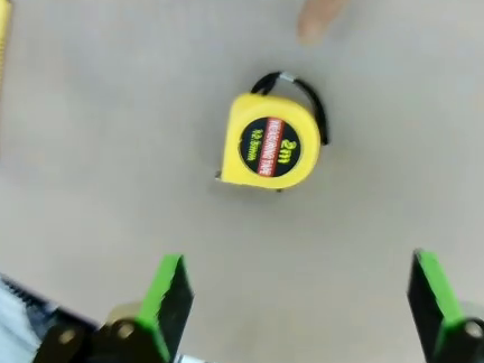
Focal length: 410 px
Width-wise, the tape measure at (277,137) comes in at 67 millimetres.
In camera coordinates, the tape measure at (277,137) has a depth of 247 millimetres.
